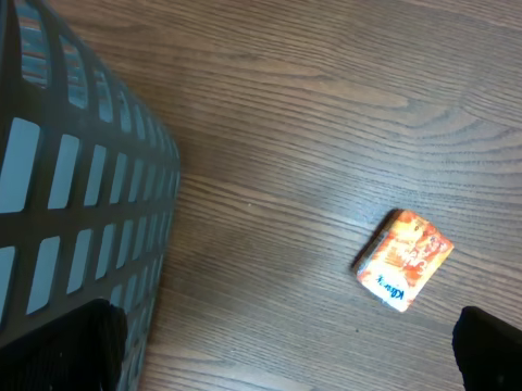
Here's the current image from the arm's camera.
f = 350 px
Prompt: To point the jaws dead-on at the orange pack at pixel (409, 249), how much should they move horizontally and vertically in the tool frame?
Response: The in-plane displacement from the gripper axis to the orange pack at pixel (409, 249) amounts to 10.5 cm to the right and 10.2 cm down.

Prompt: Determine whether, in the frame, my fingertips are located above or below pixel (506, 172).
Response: In the frame, the fingertips are below pixel (506, 172).

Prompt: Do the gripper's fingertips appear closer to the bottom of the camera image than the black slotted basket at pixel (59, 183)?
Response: Yes.

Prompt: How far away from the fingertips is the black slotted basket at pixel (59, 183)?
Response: 8.9 cm away.

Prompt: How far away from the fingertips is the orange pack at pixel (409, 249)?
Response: 23.4 cm away.

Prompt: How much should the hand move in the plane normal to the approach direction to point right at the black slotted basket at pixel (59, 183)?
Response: You'd move 7.7 cm to the left and 2.4 cm up.

